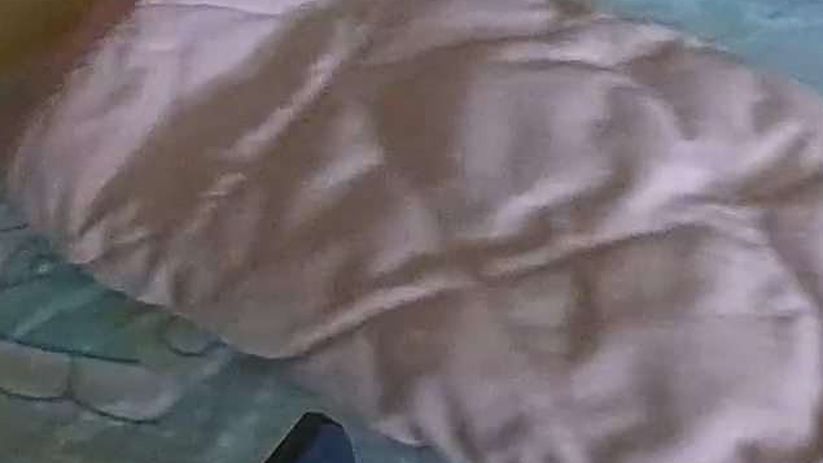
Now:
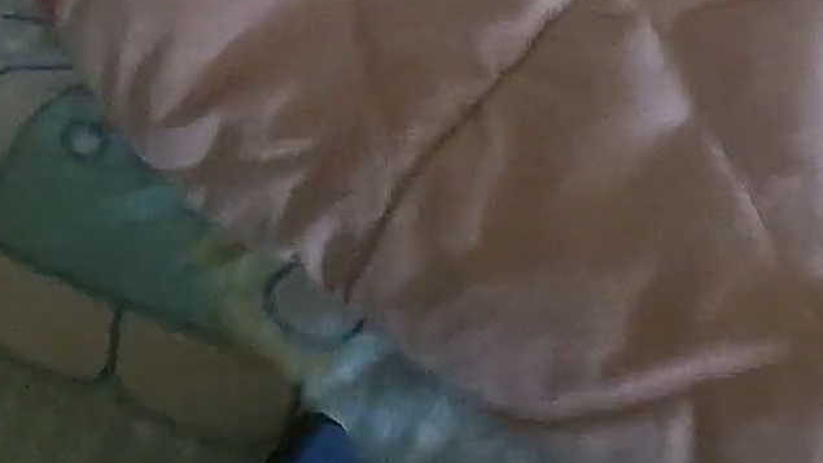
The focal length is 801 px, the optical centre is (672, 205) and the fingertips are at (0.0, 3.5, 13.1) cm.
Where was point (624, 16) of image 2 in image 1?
[336, 106]
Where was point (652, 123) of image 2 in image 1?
[351, 168]
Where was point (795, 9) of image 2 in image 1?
[462, 66]
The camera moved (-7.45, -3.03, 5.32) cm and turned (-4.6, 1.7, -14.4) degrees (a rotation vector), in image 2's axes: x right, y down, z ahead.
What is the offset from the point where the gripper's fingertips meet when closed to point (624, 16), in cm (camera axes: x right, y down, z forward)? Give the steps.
Same point in image 1: (336, 106)
Lens distortion: too large to triangulate
Estimated depth ≈ 13.7 cm
Right of the camera = (x − centre x) × depth ÷ focal length = (624 − 672) × 13.7 ÷ 801 = -0.8 cm
Down from the camera = (y − centre y) × depth ÷ focal length = (16 − 205) × 13.7 ÷ 801 = -3.2 cm
From the fingertips = (right, down, depth) − fingertips = (-0.8, -3.2, 13.7) − (0.0, 3.5, 13.1) = (-0.8, -6.7, 0.6) cm
Between the fingers? no
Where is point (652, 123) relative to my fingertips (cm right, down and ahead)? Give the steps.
Same point in image 1: (351, 168)
Lens distortion: too large to triangulate
Estimated depth ≈ 12.7 cm
Right of the camera = (x − centre x) × depth ÷ focal length = (652 − 672) × 12.7 ÷ 801 = -0.3 cm
Down from the camera = (y − centre y) × depth ÷ focal length = (123 − 205) × 12.7 ÷ 801 = -1.3 cm
From the fingertips = (right, down, depth) − fingertips = (-0.3, -1.3, 12.7) − (0.0, 3.5, 13.1) = (-0.3, -4.8, -0.4) cm
Between the fingers? no
